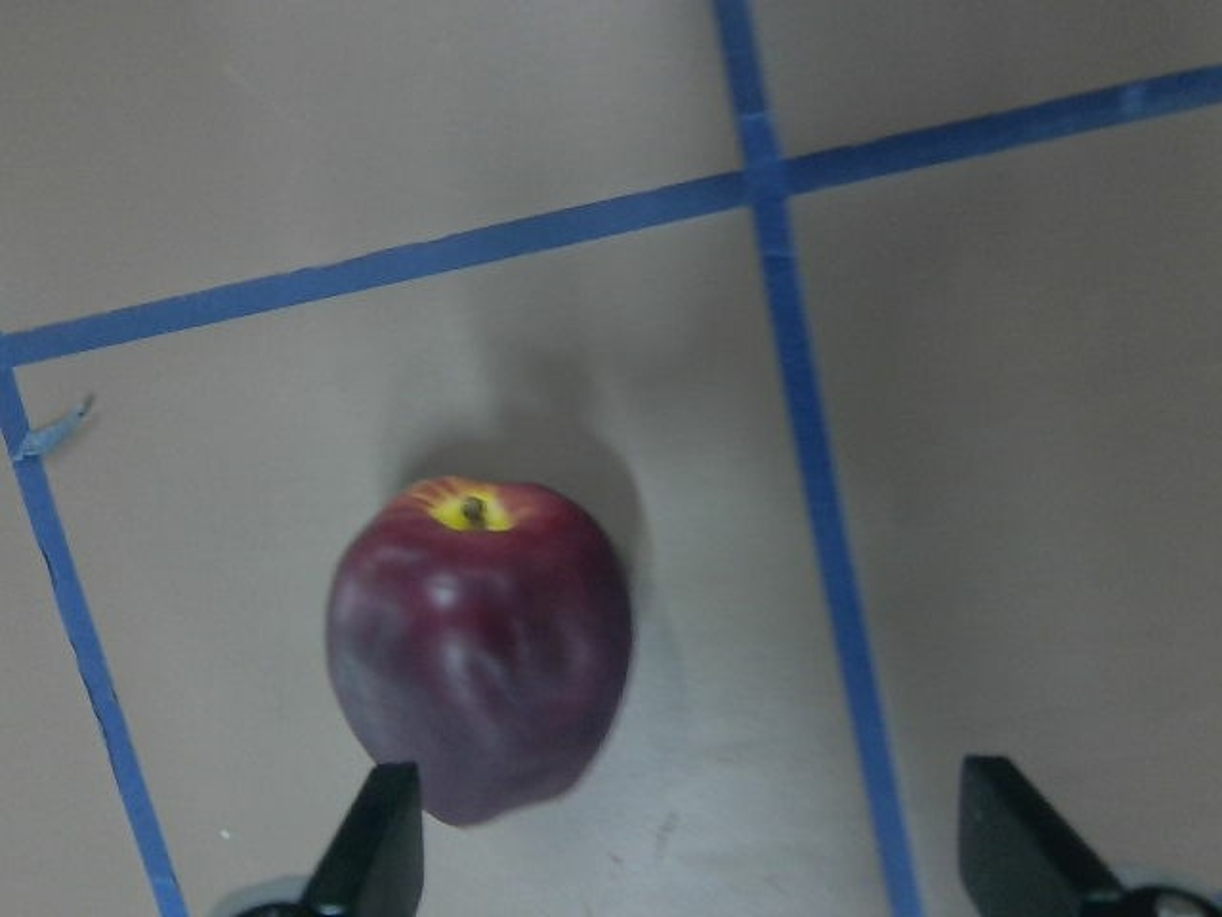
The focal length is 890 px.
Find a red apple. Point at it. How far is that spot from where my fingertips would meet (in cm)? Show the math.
Where the fingertips would meet: at (684, 779), depth ≈ 16.0 cm
Red apple: at (482, 619), depth ≈ 20.7 cm
Forward = object depth − fingertip depth = 20.7 − 16.0 = 4.7 cm
Right of the fingertips ≈ -4.4 cm
Down from the fingertips ≈ -2.1 cm
Distance = √(forward² + right² + down²) = √(4.7² + (-4.4)² + (-2.1)²) = 6.8 cm
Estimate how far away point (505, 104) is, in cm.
24.4
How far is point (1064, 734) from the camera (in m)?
0.266
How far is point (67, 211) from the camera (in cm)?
25.8
